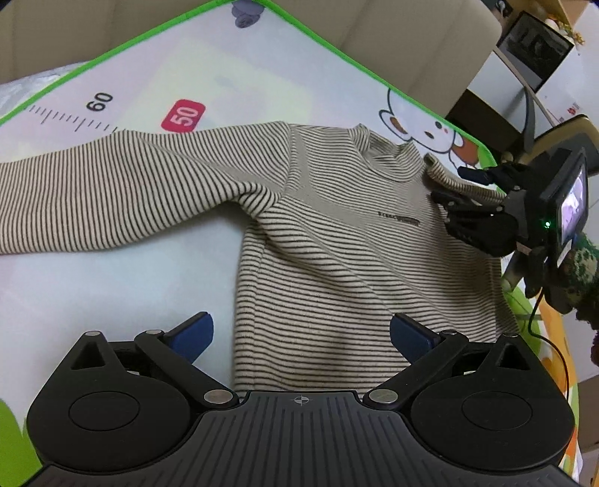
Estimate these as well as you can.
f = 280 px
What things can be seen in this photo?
A striped long-sleeved shirt on a colourful printed mat, a black gripper in front, another black gripper device with a lit screen on the right, and a padded beige surface behind.
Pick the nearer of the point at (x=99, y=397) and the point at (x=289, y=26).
The point at (x=99, y=397)
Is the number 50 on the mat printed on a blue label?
No, the label is red.
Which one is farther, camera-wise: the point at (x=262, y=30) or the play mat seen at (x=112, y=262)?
The point at (x=262, y=30)
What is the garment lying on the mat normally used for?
Wearing on the upper body
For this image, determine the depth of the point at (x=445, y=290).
Around 10.0 inches
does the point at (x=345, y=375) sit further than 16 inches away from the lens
No
